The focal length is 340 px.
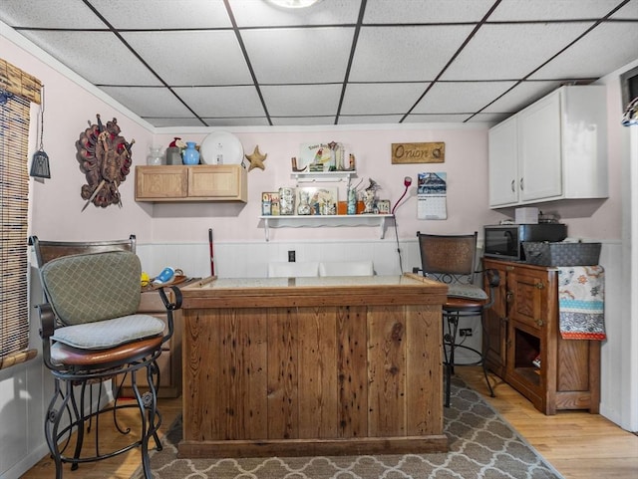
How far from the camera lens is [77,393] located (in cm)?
239

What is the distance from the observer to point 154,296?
2.69 meters

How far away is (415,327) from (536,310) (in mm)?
1255

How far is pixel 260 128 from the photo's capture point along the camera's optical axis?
142 inches

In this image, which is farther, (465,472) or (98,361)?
(465,472)

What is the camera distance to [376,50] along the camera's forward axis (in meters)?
2.14

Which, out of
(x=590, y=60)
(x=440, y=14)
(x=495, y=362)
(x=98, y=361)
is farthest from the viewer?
(x=495, y=362)

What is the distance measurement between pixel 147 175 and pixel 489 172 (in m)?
3.47

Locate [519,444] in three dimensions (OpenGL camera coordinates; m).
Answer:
(1.25, -1.28, -2.09)

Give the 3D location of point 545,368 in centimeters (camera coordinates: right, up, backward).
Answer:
(164, -94, -243)

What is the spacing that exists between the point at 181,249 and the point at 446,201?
2896mm

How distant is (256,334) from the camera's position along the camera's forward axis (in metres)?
1.92

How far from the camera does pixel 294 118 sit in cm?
336

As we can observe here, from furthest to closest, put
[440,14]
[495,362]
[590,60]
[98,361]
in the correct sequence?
[495,362] > [590,60] > [440,14] > [98,361]

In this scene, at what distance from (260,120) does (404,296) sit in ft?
7.90

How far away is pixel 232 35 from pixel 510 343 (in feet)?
10.3

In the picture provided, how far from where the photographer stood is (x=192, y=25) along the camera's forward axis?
1872 millimetres

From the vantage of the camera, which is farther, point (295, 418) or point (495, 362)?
point (495, 362)

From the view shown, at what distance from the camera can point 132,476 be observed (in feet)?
6.03

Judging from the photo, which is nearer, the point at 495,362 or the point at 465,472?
the point at 465,472

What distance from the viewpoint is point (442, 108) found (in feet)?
10.3

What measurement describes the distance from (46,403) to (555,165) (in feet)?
12.7

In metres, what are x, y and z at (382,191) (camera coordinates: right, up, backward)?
(0.68, 0.52, -3.63)
